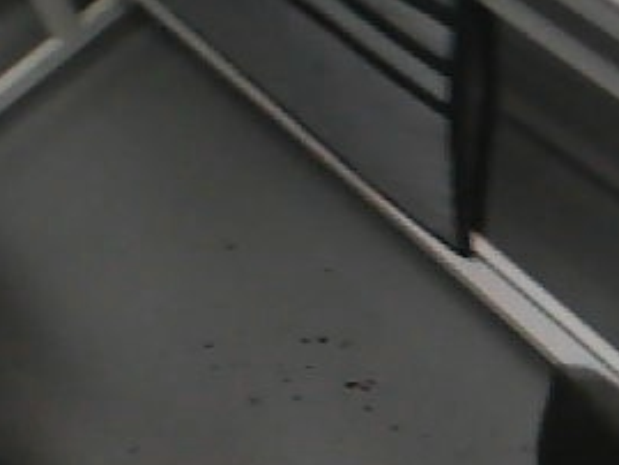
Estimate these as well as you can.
1. Along the viewing direction, how far away is the spot at 162,323?
1) 2.7 metres
2) 12.9 metres
3) 5.9 metres
4) 1.2 metres
4) 1.2 metres
2. How far away from the viewer does the spot at 270,249 sit?
1) 1.2 metres
2) 1.8 metres
3) 2.7 metres
4) 0.8 metres
1) 1.2 metres
3. Say how far the spot at 28,270 is from the spot at 162,323. Roughly is fine.
0.2 metres
4. depth of the spot at 90,215
1) 0.5 metres
2) 0.8 metres
3) 0.3 metres
4) 1.3 metres
4) 1.3 metres
5. Please report the distance between the lens and the spot at 95,357.
1) 0.6 metres
2) 4.5 metres
3) 2.3 metres
4) 1.2 metres
4) 1.2 metres
